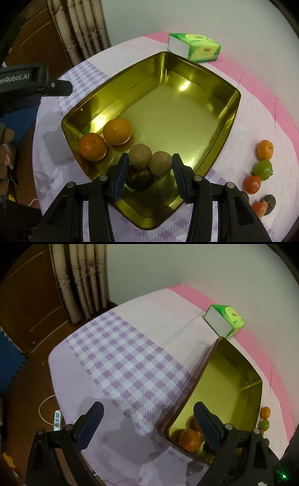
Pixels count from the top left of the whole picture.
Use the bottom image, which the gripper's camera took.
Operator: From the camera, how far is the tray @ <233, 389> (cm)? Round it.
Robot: 22
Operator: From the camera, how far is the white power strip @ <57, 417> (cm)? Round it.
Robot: 53
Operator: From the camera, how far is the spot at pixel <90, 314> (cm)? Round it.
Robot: 91
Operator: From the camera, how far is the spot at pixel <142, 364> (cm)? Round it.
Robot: 21
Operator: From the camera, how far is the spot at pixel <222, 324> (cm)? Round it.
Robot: 26
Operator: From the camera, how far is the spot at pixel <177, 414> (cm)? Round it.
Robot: 14
